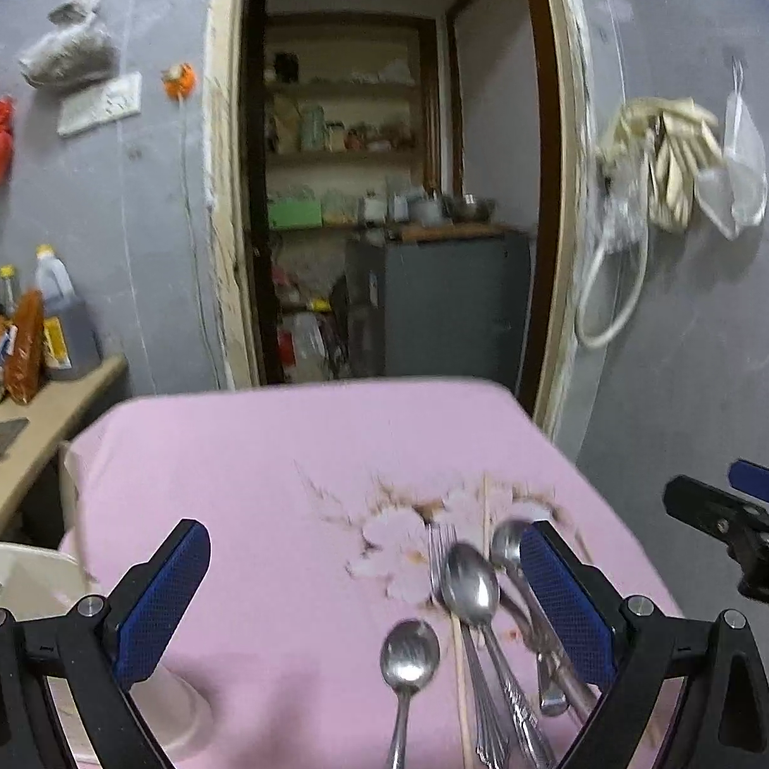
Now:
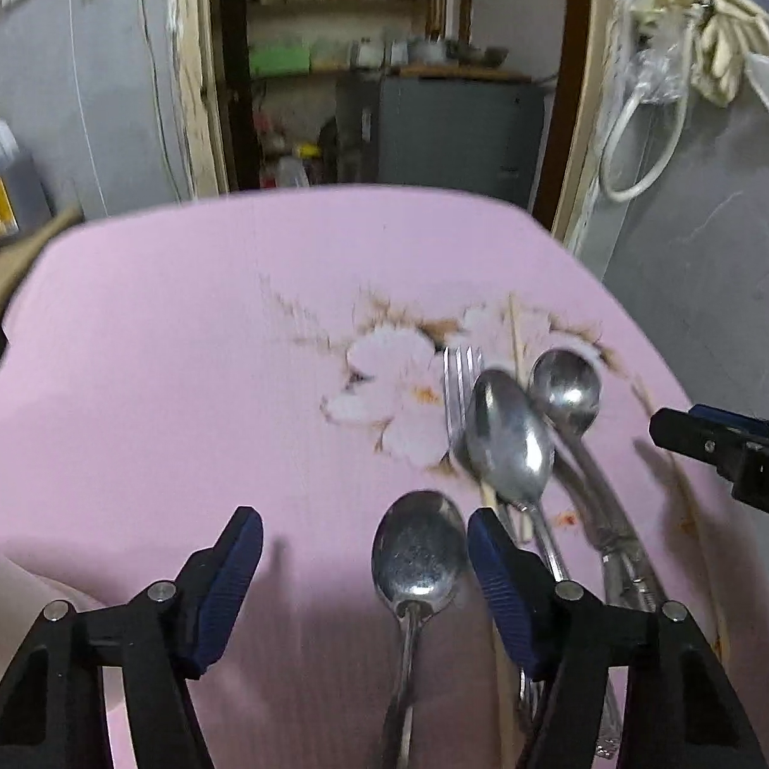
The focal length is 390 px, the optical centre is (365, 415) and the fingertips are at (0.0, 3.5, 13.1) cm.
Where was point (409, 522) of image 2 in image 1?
[404, 636]
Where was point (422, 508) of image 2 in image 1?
[412, 627]
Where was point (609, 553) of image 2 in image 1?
[541, 653]
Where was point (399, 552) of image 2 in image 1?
[397, 652]
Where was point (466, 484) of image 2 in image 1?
[441, 615]
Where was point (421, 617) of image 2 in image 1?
[410, 694]
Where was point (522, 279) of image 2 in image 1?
[496, 458]
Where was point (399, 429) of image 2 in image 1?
[399, 581]
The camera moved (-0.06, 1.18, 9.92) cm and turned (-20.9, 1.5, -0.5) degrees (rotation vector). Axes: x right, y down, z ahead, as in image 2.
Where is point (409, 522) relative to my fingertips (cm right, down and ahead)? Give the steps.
Match in image 1: (404, 636)
Lens distortion: too large to triangulate
Depth ≈ 12.9 cm
Right of the camera ≈ 1.5 cm
Down from the camera ≈ 3.7 cm
From the fingertips = (right, down, depth) - fingertips = (1.5, 3.7, 12.9) - (0.0, 3.5, 13.1) = (1.5, 0.2, -0.2) cm
Would the fingertips close on that exact spot? yes
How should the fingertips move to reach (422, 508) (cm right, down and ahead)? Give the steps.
Match in image 1: (412, 627)
Lens distortion: too large to triangulate
Depth ≈ 13.2 cm
Right of the camera = (x - centre x) · depth / focal length = (422 - 365) · 13.2 / 390 = 1.9 cm
Down from the camera = (y - centre y) · depth / focal length = (508 - 415) · 13.2 / 390 = 3.1 cm
From the fingertips = (right, down, depth) - fingertips = (1.9, 3.1, 13.2) - (0.0, 3.5, 13.1) = (1.9, -0.4, 0.1) cm
Would the fingertips close on that exact spot? maybe
